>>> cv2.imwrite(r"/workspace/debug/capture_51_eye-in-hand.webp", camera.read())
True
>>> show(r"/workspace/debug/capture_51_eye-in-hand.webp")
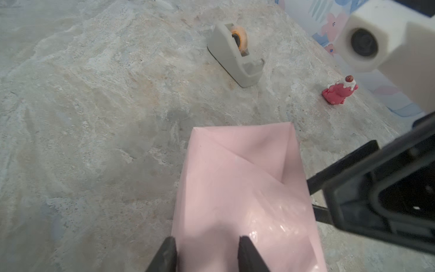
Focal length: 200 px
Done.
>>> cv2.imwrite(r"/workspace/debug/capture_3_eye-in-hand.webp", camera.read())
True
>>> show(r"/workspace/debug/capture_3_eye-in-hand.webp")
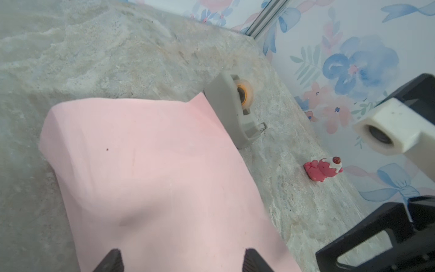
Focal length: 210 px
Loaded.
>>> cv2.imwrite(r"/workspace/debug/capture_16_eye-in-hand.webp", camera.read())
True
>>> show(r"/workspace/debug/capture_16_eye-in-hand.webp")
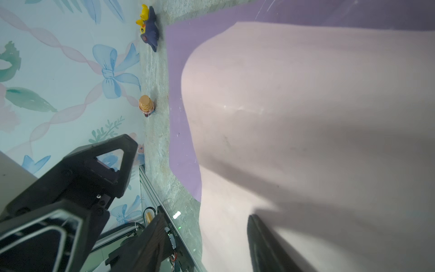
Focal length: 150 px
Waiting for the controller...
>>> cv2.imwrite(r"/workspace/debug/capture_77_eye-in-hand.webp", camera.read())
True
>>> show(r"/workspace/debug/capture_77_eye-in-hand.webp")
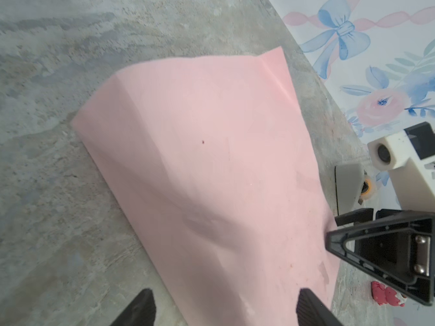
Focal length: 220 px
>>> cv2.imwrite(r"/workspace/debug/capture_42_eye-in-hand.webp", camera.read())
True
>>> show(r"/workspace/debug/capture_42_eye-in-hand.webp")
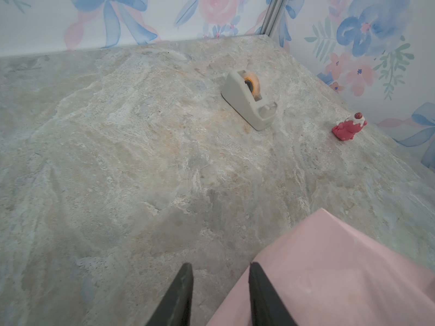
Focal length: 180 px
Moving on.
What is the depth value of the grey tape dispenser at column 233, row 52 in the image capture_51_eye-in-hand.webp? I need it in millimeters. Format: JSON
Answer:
{"result_mm": 357}
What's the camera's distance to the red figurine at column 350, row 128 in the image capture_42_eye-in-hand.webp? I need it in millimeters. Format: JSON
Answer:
{"result_mm": 390}
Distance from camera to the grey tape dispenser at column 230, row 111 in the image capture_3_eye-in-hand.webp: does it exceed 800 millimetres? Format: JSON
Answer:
{"result": false}
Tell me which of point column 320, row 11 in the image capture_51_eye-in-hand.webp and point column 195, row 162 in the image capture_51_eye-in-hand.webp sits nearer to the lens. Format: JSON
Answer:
{"result": "point column 195, row 162 in the image capture_51_eye-in-hand.webp"}
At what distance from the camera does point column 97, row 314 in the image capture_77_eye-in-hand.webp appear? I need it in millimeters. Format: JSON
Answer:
{"result_mm": 130}
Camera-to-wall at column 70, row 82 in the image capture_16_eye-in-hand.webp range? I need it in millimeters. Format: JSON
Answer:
{"result_mm": 419}
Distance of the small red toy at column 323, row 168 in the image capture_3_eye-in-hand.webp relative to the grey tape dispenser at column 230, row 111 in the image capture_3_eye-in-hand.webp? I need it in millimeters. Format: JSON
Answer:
{"result_mm": 227}
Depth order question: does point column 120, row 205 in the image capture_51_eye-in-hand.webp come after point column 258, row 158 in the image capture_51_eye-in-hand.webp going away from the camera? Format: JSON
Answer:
{"result": true}
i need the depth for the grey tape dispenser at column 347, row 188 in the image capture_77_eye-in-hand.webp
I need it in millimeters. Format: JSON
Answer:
{"result_mm": 423}
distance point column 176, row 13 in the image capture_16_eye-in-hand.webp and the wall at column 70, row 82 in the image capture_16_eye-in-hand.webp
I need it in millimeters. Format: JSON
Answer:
{"result_mm": 366}
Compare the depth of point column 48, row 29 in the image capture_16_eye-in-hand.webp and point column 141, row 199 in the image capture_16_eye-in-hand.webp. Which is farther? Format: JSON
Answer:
{"result": "point column 141, row 199 in the image capture_16_eye-in-hand.webp"}
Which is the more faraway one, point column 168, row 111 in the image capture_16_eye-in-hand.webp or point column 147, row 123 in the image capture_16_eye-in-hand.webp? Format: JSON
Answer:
{"result": "point column 147, row 123 in the image capture_16_eye-in-hand.webp"}
